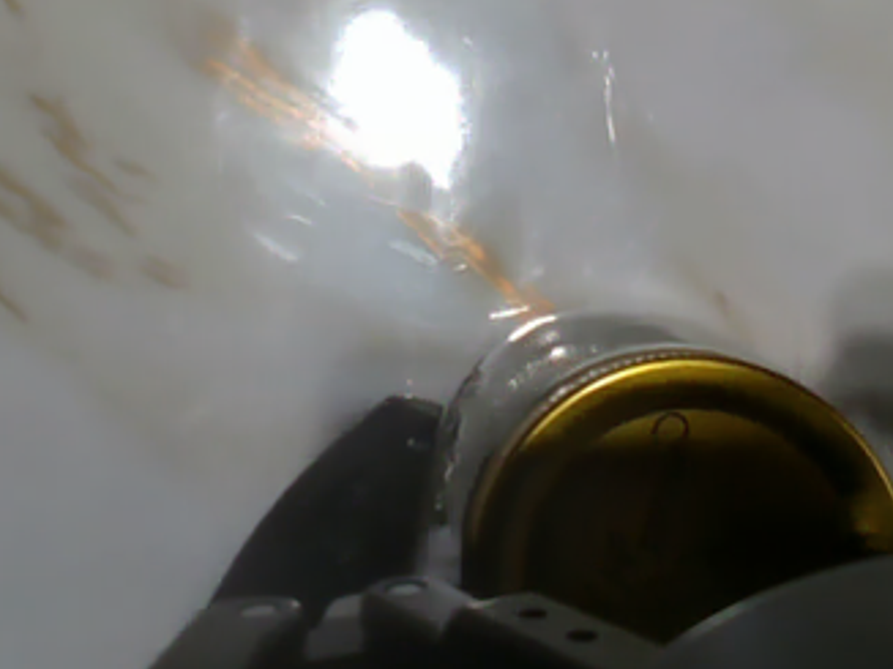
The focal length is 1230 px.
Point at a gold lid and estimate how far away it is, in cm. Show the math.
Location: (689, 484)
Opposite edges: (466, 567), (847, 424)
Size in pixels = √((847 - 466)² + (567 - 424)²) = 407 px
Actual size ≈ 6.8 cm
Depth = focal length × actual size / size in pixels = 1230 × 6.8 / 407 = 20.6 cm
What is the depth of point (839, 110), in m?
0.287
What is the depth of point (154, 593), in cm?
27.9
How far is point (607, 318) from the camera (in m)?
0.285
